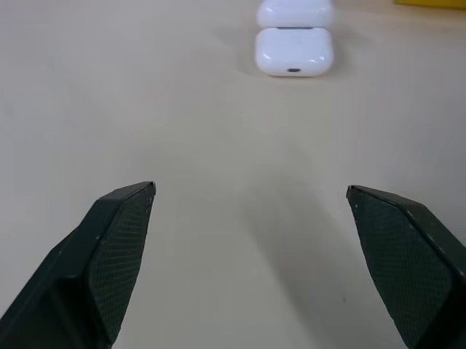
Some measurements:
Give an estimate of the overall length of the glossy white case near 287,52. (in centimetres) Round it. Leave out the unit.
5
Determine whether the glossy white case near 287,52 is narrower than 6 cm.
Yes
